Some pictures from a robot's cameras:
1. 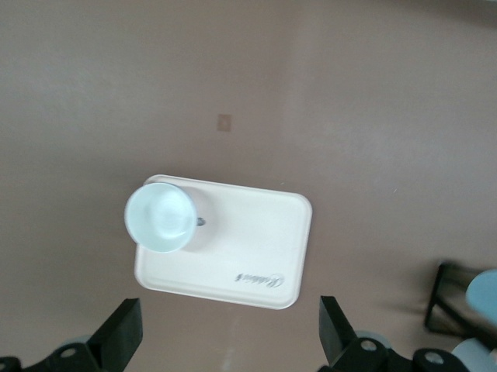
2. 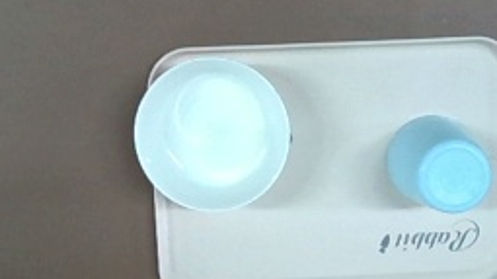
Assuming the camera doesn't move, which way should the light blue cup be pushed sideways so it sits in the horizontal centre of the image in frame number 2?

Left

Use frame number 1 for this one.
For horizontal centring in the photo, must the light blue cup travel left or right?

Right

